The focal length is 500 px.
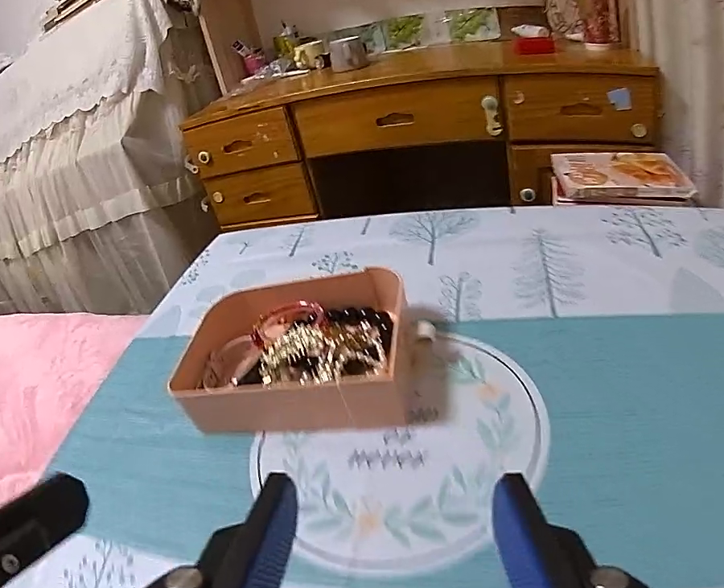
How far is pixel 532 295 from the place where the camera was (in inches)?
15.88

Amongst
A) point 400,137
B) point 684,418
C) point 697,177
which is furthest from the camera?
point 400,137

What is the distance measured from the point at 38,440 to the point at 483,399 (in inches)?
26.28

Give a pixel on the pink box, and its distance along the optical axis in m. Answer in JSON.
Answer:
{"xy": [295, 401], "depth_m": 0.322}

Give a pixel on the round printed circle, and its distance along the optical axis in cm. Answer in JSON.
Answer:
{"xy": [521, 446], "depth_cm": 28.6}

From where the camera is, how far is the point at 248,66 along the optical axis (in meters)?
1.46

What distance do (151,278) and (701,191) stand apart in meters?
1.51

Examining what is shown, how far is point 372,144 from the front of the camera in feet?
3.73

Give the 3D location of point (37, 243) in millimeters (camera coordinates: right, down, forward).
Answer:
(-1181, -221, 1508)

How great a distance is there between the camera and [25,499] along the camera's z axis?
105mm

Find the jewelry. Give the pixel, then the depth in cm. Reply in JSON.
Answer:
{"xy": [311, 348], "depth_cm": 37.2}

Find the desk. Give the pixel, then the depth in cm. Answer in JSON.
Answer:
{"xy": [674, 381], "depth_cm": 29.1}

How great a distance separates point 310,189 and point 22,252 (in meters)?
1.21

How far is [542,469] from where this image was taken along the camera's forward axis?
0.880ft

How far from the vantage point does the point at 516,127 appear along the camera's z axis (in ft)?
3.29

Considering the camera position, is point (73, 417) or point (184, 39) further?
point (184, 39)

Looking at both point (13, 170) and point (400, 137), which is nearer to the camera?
point (400, 137)

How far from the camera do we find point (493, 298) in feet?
1.35

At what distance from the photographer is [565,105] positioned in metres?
0.94

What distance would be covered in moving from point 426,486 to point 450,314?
16.5cm

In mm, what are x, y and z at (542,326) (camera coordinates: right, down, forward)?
(142, 24, 370)
